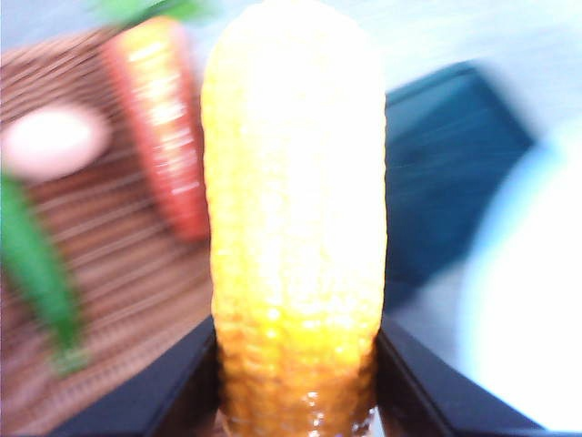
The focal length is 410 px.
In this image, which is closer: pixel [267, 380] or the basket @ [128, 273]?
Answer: Pixel [267, 380] is in front.
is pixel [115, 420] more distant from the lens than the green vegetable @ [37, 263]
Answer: No.
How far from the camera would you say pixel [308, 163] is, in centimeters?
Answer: Roughly 8.7 cm.
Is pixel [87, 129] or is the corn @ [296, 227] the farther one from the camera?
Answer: Pixel [87, 129] is farther.
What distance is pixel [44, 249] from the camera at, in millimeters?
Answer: 258 mm from the camera.
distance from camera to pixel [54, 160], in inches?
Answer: It's about 10.8 in away.
